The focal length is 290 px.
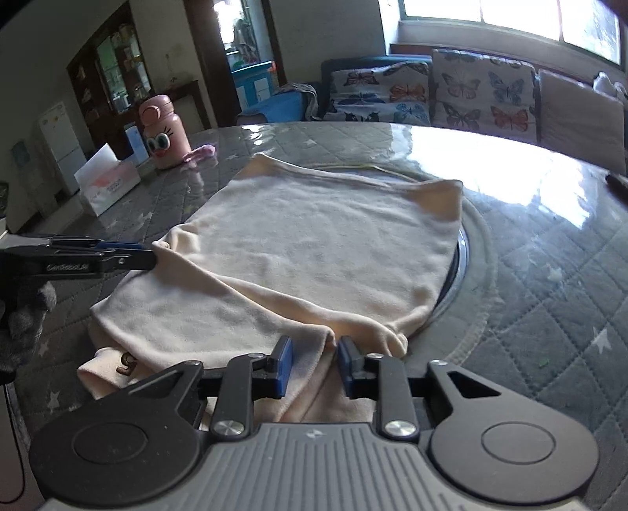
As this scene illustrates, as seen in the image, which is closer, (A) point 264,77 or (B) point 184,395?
(B) point 184,395

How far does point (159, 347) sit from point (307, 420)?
0.123 meters

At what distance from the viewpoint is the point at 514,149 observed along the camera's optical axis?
1.193ft

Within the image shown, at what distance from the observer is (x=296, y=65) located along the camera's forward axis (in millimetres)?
1750

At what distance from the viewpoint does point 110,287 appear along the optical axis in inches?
10.78

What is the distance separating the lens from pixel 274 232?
29.0cm

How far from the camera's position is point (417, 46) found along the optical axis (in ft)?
4.757

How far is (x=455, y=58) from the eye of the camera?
3.725 feet

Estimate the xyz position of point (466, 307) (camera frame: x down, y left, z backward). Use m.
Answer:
(0.026, -0.110, -0.190)

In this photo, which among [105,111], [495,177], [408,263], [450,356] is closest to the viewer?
[450,356]

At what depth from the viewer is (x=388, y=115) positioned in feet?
4.472

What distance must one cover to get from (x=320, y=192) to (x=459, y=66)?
1.527 metres

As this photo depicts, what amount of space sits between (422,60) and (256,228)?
1668 mm

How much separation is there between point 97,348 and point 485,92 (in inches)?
70.13

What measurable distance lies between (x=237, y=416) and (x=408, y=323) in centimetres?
14.6

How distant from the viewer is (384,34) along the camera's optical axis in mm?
1366

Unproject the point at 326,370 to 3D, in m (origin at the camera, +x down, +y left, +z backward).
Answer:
(0.052, -0.006, -0.147)

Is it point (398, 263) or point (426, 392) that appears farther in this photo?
point (398, 263)

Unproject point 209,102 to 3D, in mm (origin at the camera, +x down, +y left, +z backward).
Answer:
(-1615, 1005, -2305)

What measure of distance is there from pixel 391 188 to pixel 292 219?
11.8 cm

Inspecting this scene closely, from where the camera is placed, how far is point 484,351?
0.162m

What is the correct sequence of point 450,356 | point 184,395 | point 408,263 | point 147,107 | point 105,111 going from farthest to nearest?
point 105,111 > point 147,107 > point 408,263 > point 450,356 > point 184,395
